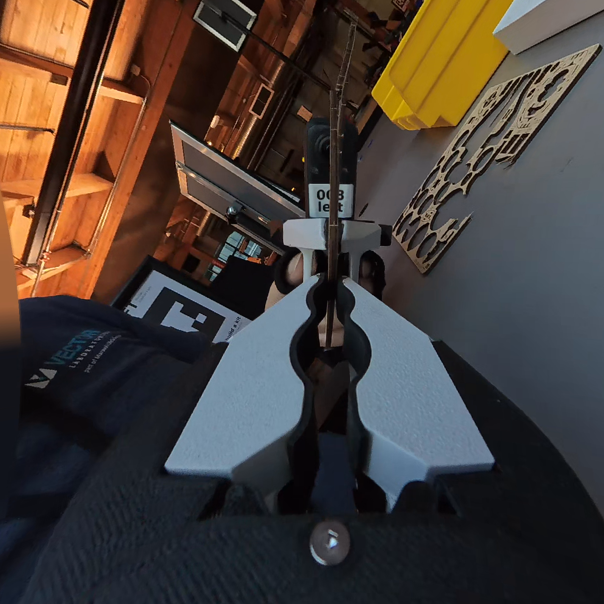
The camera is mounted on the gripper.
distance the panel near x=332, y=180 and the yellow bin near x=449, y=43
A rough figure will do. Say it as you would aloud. thirty-six centimetres
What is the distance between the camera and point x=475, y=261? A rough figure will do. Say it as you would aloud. twenty-one centimetres
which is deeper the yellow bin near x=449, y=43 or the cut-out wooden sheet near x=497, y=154 the yellow bin
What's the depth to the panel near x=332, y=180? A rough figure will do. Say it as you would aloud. thirteen centimetres
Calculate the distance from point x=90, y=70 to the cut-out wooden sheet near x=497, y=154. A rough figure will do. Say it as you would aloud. four hundred twenty-five centimetres
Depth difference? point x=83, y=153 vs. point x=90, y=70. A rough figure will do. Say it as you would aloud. one hundred twenty-eight centimetres
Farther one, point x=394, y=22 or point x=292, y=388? point x=394, y=22
